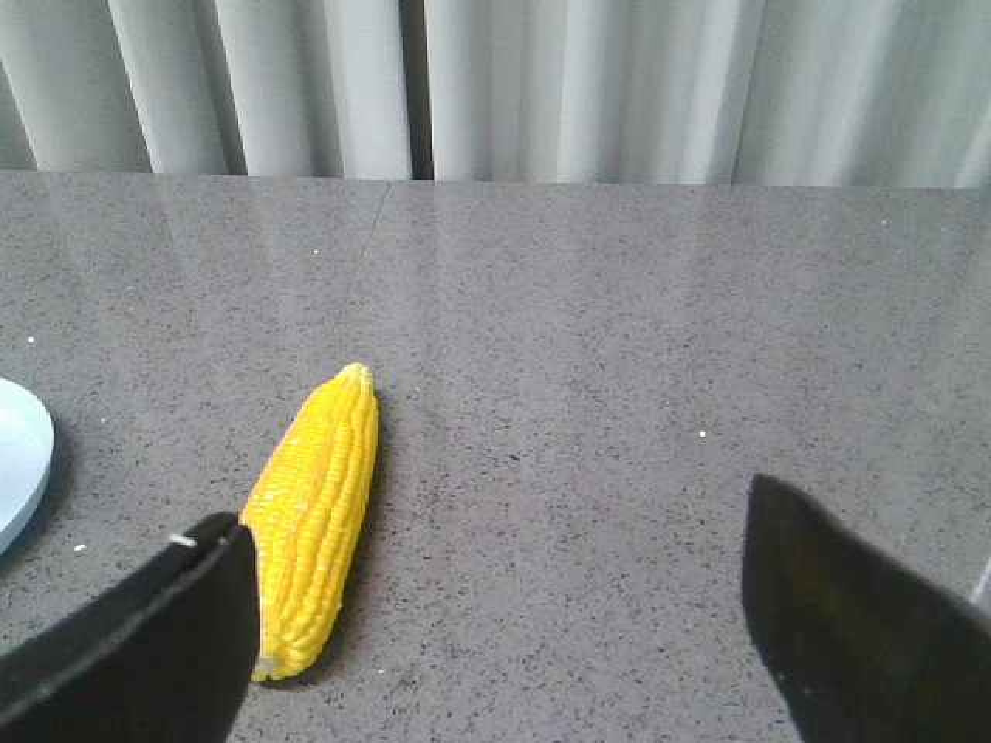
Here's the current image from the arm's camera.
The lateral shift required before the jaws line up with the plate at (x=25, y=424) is 0.251 m left.
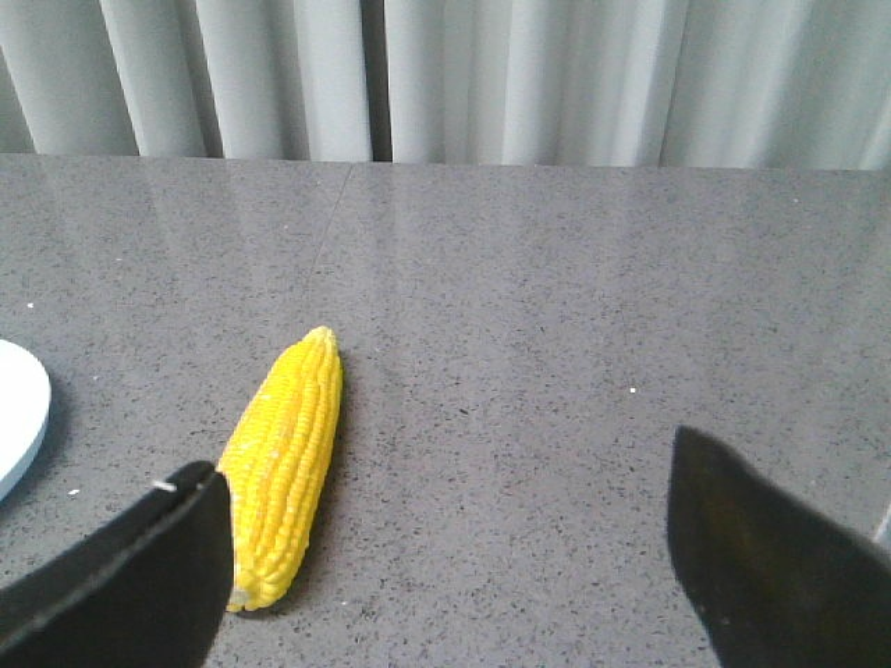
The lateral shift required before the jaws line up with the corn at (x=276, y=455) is 0.081 m left.
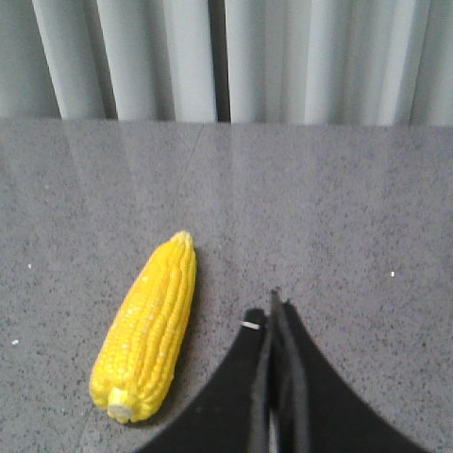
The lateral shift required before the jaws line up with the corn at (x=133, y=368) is 0.085 m left.
